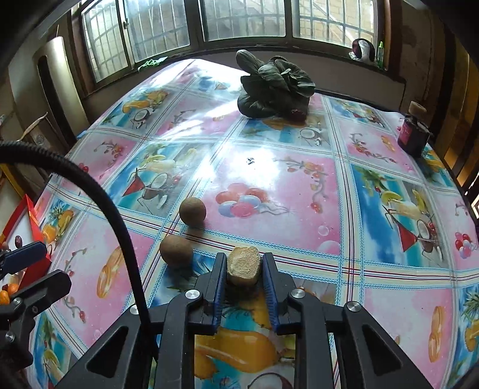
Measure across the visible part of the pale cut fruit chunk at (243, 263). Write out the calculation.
Real span ~ 2.7 cm
Opposite edges: (243, 246), (243, 286)
Span in the image = 286 - 246 = 40 px
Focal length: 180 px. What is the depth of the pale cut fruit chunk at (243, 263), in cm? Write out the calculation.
Depth = focal length * real span / span in the image = 180 * 2.7 / 40 = 12.2 cm
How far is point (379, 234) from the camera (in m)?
0.131
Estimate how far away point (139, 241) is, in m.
0.147
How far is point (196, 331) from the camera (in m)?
0.066
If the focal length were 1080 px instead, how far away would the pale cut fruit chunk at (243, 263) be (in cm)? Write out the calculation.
Depth = focal length * real span / span in the image = 1080 * 2.7 / 40 = 72.9 cm
